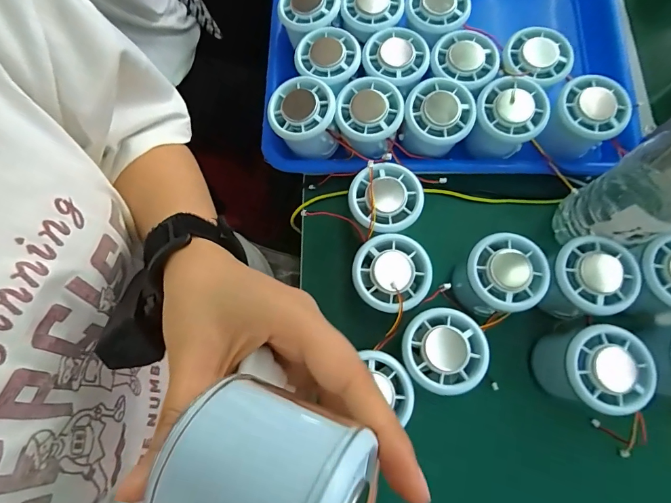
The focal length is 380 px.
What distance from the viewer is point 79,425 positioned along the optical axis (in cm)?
23.5

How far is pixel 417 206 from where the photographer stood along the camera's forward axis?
288 millimetres

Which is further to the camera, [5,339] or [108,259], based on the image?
[108,259]

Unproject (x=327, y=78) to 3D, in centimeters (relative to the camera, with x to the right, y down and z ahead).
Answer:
(-0.7, -14.6, 32.1)

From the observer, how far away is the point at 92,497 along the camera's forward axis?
0.245m

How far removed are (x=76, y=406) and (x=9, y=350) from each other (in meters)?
0.065

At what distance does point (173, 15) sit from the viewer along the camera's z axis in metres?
0.539

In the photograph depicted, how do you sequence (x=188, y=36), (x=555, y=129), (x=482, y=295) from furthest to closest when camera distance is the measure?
(x=188, y=36)
(x=555, y=129)
(x=482, y=295)

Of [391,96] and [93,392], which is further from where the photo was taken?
[391,96]

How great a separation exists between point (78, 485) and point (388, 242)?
25.2 centimetres

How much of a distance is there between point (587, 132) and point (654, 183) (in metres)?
0.061

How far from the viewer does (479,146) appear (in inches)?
13.31

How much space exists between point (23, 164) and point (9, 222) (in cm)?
3.0

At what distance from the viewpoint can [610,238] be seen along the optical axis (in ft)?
0.910

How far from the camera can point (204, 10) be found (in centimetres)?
58.7

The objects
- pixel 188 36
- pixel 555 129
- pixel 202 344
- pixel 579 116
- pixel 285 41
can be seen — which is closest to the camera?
pixel 202 344

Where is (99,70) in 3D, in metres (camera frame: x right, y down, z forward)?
(-0.146, -0.112, 0.234)

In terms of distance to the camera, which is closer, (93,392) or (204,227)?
(204,227)

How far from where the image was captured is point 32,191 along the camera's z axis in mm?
194

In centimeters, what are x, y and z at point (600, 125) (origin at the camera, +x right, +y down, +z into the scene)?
(21.3, -10.1, 30.5)

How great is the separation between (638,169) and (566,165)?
0.055 m

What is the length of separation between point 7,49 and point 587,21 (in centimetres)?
51.9

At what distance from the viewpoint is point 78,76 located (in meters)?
0.229
